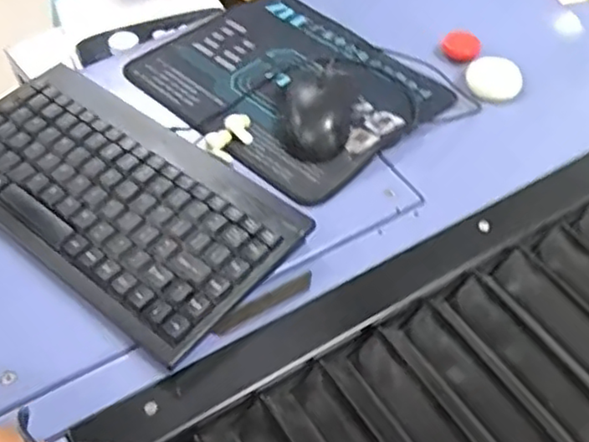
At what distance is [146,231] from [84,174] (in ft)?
0.262

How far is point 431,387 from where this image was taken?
43.6cm

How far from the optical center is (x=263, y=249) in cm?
45.4

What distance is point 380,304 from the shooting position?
0.459 metres

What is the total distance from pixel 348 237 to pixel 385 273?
0.042m

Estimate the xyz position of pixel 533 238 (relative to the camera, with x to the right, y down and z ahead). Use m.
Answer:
(0.184, 0.013, 0.505)

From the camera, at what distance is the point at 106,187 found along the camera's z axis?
1.618 feet

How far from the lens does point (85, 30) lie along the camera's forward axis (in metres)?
1.145

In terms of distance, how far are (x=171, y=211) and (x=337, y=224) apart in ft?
0.417

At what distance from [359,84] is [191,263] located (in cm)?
25.8

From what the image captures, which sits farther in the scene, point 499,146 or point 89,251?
point 499,146

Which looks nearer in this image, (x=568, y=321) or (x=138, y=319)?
(x=138, y=319)

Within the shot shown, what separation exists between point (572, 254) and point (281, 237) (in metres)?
0.226

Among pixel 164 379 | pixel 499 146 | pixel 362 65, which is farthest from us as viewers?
pixel 362 65

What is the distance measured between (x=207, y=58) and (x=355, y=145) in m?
0.183

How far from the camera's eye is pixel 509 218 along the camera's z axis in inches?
20.23

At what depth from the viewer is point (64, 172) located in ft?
1.650

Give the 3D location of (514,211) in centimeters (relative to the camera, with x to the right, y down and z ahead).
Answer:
(17.4, -0.8, 51.8)

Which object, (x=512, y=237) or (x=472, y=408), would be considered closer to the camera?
(x=472, y=408)

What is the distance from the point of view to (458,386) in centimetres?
43.9

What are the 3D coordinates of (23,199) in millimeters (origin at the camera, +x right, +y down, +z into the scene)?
(-203, -16, 490)

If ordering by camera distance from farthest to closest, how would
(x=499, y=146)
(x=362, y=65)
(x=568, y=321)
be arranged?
1. (x=362, y=65)
2. (x=499, y=146)
3. (x=568, y=321)

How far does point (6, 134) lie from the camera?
0.529 m
